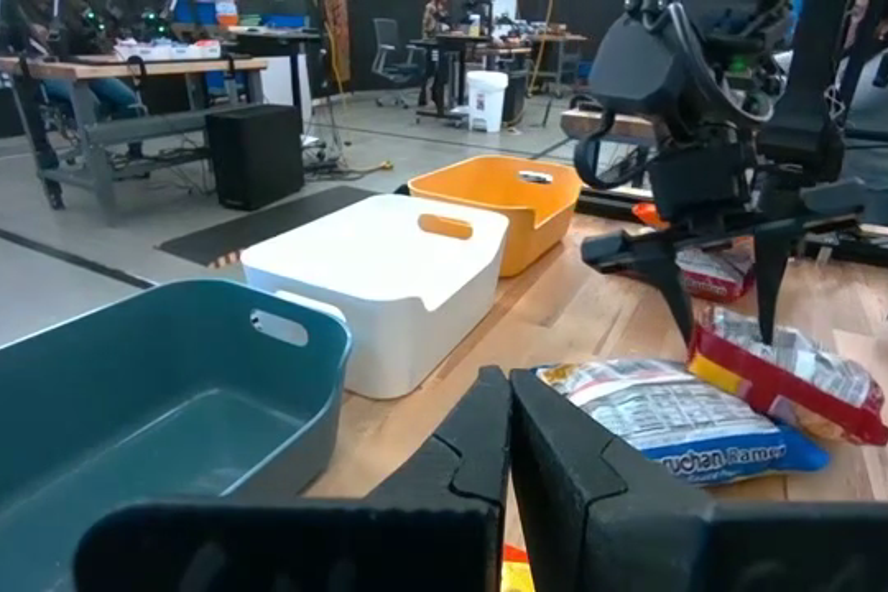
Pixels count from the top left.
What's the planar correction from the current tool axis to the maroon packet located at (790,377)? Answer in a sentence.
Shift 18 centimeters right and 9 centimeters down.
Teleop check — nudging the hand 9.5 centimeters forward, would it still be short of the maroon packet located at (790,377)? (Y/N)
Y
